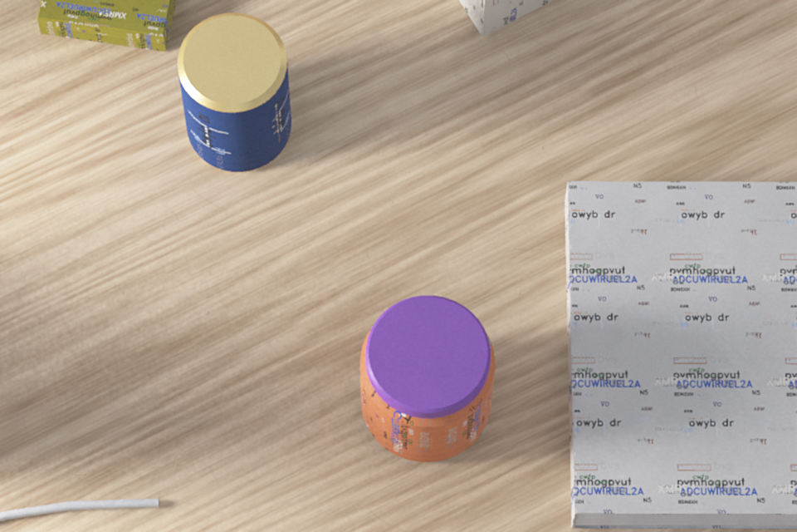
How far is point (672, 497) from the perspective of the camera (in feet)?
6.440

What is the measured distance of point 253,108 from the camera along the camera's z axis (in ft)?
6.523

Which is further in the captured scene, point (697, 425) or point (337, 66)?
point (337, 66)

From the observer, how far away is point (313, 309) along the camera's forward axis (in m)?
2.048

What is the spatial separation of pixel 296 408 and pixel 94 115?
0.263 meters

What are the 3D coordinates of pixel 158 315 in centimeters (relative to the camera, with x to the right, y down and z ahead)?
(-16.6, 3.4, 204.5)

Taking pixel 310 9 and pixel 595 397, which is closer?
pixel 595 397

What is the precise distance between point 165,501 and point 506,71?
1.302 feet

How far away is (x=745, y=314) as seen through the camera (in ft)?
6.597

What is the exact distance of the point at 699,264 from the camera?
2.024 metres

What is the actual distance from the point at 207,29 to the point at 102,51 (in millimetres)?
142

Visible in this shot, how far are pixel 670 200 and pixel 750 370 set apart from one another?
0.133m

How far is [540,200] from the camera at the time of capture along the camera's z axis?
6.819ft

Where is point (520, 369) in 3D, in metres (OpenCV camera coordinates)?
(0.084, 0.071, 2.032)

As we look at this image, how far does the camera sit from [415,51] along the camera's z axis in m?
2.121

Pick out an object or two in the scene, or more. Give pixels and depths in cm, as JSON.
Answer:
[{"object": "jar", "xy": [427, 378], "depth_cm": 192.3}]

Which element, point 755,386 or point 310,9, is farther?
point 310,9

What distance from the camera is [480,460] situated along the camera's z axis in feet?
6.588
